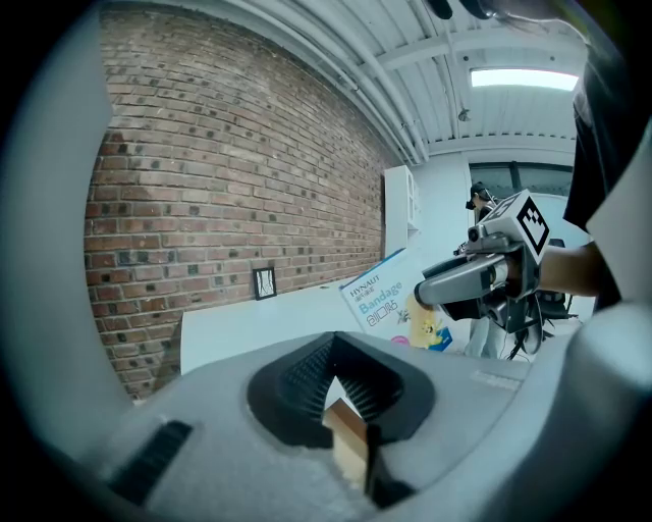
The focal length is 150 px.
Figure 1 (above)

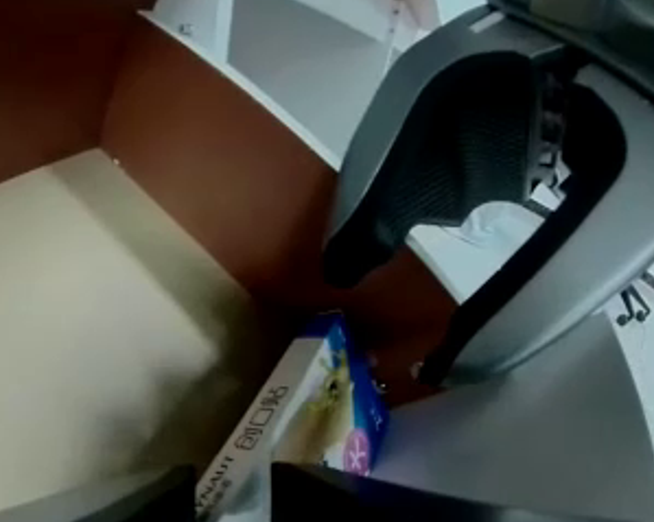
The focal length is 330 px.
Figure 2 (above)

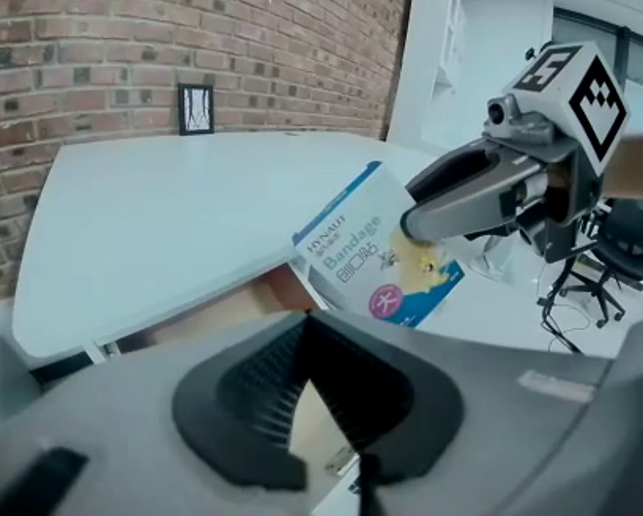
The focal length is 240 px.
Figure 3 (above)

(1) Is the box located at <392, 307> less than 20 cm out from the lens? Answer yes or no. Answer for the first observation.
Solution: Yes
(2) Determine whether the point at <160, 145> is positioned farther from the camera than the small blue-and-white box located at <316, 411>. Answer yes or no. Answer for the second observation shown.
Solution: Yes
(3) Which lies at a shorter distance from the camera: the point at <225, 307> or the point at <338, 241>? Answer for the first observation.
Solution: The point at <225, 307>
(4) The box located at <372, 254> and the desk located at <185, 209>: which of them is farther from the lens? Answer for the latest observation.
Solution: The desk
